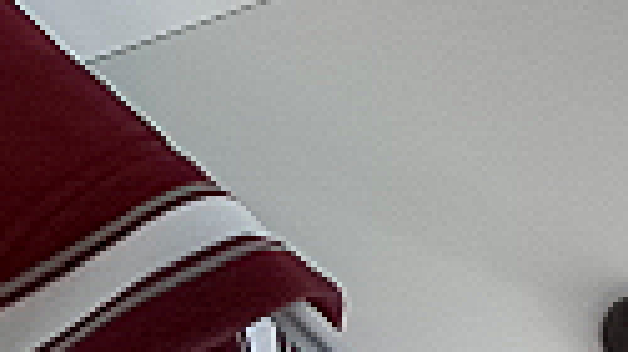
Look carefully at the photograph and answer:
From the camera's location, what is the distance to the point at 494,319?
0.647ft

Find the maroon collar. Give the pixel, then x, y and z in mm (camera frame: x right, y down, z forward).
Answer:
[77,264], at (-58, 21, 108)

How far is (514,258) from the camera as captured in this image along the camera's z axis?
0.21 meters

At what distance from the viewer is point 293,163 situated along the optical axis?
0.765ft

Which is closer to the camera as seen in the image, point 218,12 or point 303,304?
point 303,304

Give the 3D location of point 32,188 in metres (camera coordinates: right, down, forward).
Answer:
(-0.072, 0.003, 0.114)

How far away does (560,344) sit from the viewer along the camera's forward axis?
193mm

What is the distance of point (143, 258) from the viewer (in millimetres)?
108

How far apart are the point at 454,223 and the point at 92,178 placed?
0.532ft

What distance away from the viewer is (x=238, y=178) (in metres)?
0.23

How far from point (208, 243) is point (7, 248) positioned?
4.8 centimetres

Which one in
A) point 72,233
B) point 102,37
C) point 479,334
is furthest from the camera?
point 102,37

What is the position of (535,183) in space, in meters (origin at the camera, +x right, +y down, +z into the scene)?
(0.110, 0.004, 0.226)

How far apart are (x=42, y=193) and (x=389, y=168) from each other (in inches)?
6.27

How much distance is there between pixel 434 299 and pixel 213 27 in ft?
0.65

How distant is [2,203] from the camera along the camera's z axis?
0.11 meters

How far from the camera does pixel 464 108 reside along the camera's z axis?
247 millimetres

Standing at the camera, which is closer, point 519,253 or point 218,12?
point 519,253
